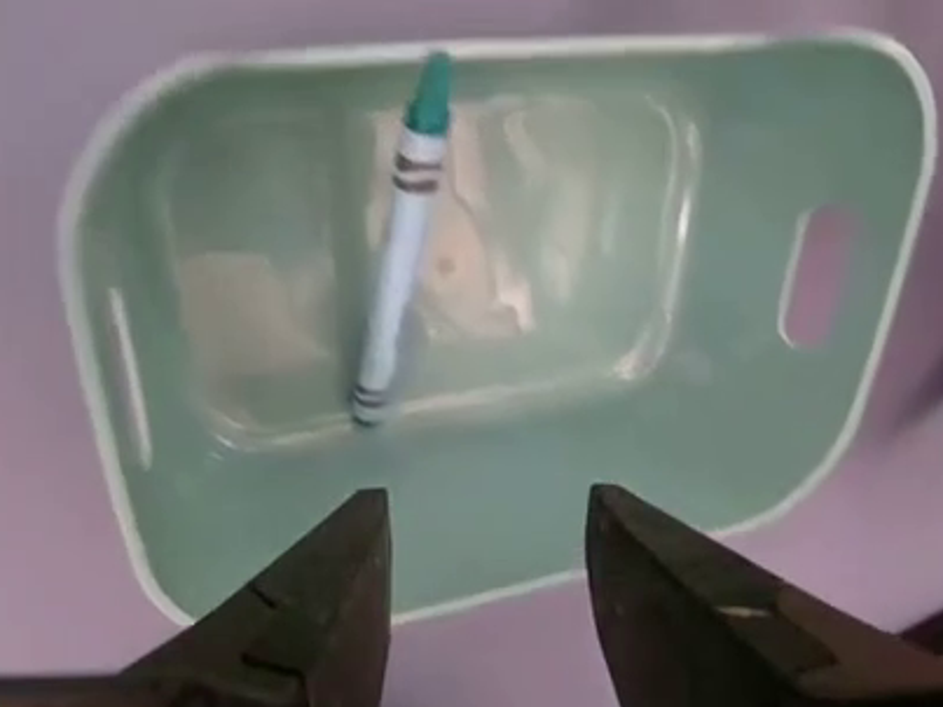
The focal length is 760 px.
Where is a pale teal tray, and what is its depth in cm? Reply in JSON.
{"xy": [656, 150], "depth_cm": 18.7}
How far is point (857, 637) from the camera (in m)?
0.065
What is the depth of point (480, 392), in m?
0.200
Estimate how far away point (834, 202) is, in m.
0.160
